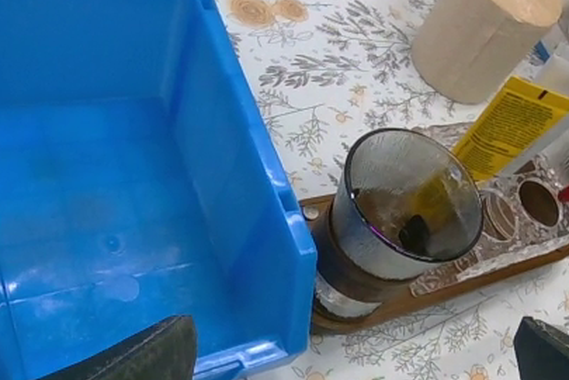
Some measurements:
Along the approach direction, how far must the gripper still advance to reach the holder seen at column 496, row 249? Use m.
0.15 meters.

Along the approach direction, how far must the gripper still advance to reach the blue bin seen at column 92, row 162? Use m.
0.20 meters.

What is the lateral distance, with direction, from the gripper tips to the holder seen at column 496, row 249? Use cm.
8 centimeters right.

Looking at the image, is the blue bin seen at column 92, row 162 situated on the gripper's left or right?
Left.

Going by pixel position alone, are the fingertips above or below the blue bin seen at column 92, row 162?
Below.

